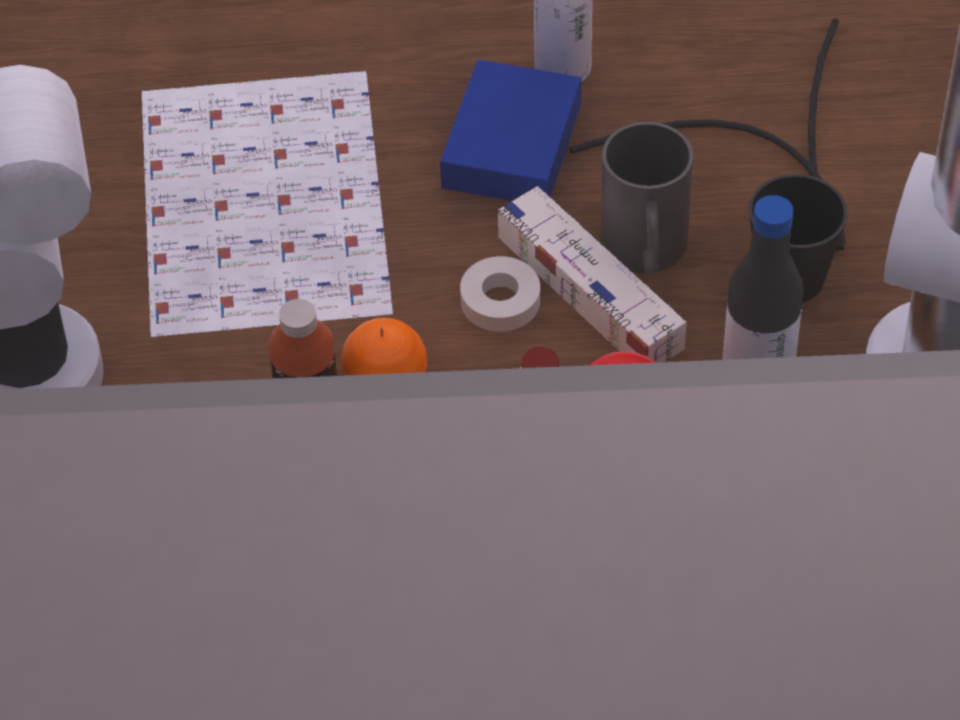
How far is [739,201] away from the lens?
2.394 meters

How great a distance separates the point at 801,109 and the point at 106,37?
2.167 ft

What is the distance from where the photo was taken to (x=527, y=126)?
2406mm

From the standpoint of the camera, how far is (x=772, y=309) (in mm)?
2130

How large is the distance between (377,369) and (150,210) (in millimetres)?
318

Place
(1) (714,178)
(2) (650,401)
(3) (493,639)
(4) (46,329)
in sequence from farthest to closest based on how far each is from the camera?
(1) (714,178) > (4) (46,329) > (3) (493,639) > (2) (650,401)

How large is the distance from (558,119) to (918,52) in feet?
1.183

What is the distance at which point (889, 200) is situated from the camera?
2.391 metres

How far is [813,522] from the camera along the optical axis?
174.6 cm

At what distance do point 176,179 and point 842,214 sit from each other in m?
0.605

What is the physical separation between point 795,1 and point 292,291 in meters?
0.585

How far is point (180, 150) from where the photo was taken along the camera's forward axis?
244.7cm

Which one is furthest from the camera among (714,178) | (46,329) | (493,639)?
(714,178)

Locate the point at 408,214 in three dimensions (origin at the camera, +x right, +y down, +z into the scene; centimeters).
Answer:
(-6.4, -13.0, 239.2)

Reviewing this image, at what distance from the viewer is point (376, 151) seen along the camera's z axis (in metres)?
2.441

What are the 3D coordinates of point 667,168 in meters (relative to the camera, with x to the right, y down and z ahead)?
(0.164, -0.168, 2.339)

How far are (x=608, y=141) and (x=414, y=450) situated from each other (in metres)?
0.686

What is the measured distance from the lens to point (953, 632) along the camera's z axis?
185.8 cm

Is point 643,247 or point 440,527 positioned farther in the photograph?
point 643,247

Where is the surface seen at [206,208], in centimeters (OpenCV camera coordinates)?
(-24.6, -13.6, 240.1)

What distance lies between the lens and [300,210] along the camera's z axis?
2.398 metres

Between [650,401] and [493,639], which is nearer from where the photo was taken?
[650,401]

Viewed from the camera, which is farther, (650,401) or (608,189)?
(608,189)
